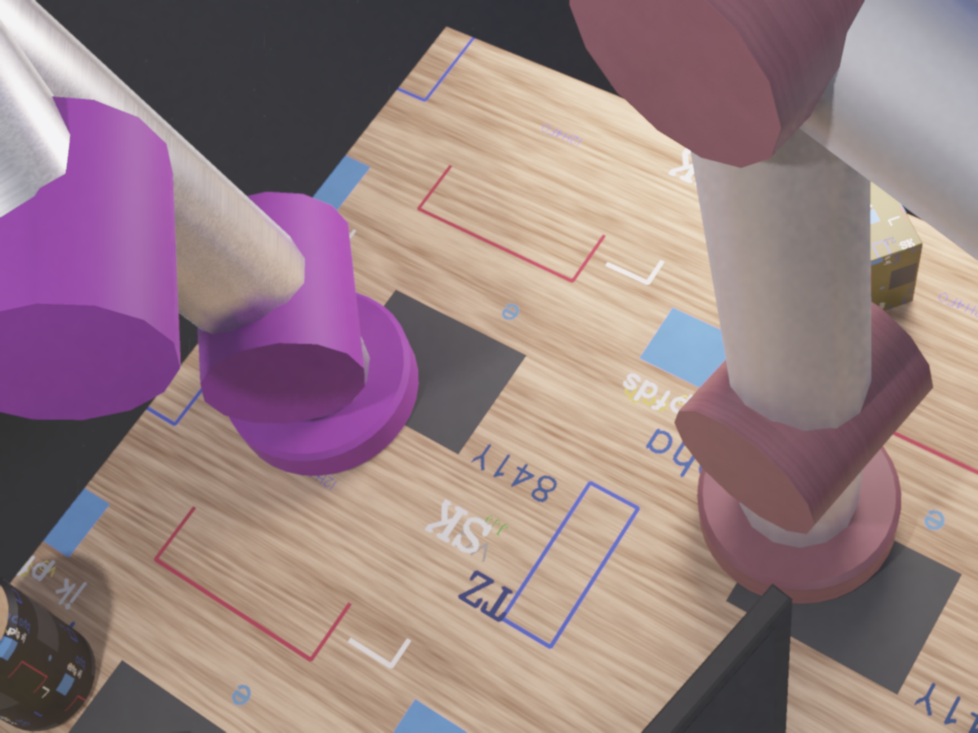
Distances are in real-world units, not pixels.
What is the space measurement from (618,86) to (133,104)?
32.3 cm

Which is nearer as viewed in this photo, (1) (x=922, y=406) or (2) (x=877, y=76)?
(2) (x=877, y=76)

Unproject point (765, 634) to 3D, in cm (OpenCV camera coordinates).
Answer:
(8.8, 8.5, 45.4)

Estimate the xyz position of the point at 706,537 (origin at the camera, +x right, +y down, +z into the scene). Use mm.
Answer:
(145, 115, 950)

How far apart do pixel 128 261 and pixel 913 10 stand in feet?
1.173

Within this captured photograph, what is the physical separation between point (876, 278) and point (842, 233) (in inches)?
14.53

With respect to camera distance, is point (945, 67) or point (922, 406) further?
point (922, 406)

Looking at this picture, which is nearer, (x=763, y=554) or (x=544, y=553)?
(x=763, y=554)

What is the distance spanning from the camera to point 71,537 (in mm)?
1054

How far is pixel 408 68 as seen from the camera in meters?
2.365

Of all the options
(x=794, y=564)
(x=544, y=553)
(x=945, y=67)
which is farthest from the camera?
(x=544, y=553)

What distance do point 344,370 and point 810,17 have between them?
1.652 ft

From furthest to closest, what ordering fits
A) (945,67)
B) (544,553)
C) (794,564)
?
(544,553) > (794,564) > (945,67)

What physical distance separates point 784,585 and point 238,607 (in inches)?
14.94

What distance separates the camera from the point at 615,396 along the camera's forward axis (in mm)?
1031

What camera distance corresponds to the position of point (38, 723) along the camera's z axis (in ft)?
3.171

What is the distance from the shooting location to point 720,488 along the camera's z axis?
947 millimetres

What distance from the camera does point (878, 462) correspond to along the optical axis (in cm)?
93.7

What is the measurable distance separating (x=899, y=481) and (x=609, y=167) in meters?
0.350

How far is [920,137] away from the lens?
0.515 metres

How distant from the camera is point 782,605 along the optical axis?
1.482 feet

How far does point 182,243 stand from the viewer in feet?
2.707

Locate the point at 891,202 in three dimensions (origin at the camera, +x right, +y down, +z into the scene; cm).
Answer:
(27.6, -11.3, 97.6)
